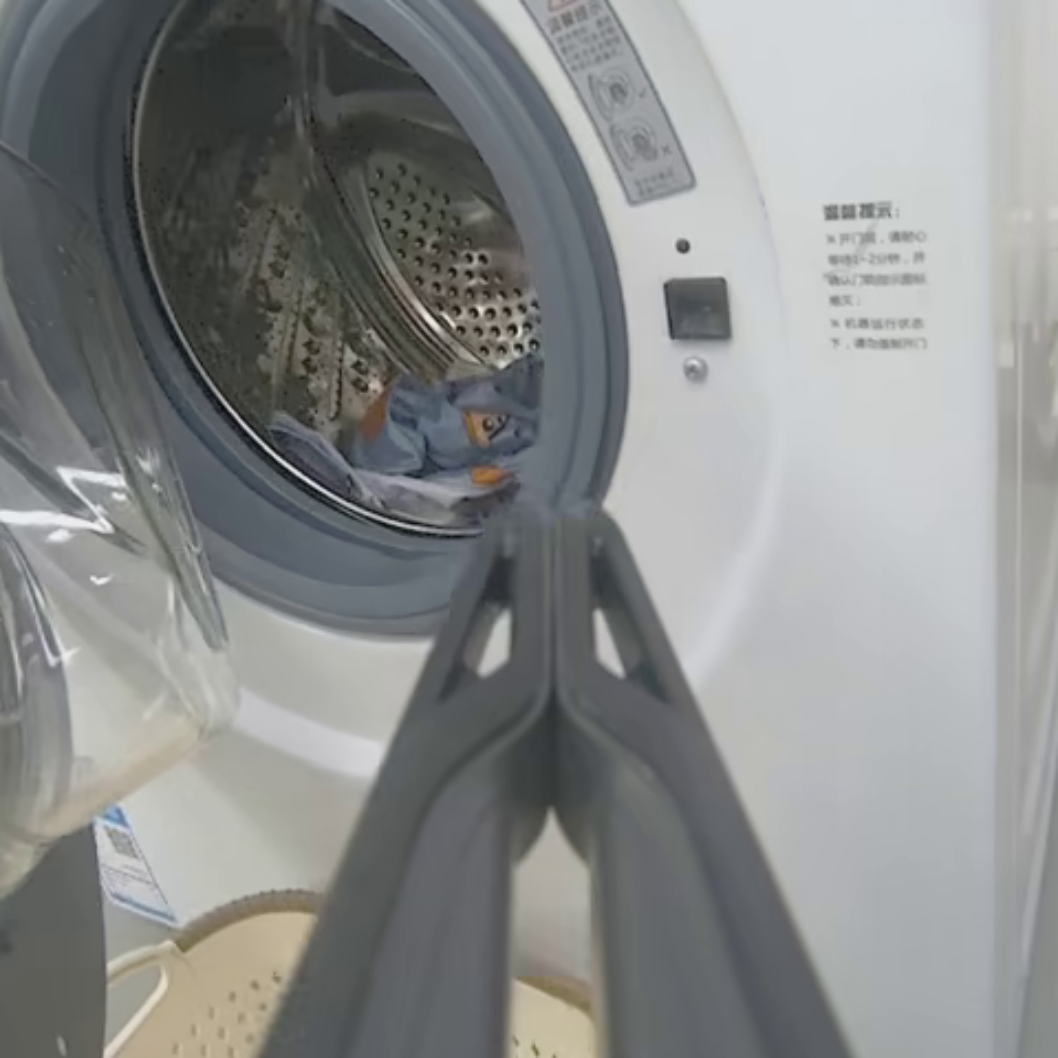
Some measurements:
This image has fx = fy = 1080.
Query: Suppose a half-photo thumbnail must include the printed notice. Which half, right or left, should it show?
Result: Right.
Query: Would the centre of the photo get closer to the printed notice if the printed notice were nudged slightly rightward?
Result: No.
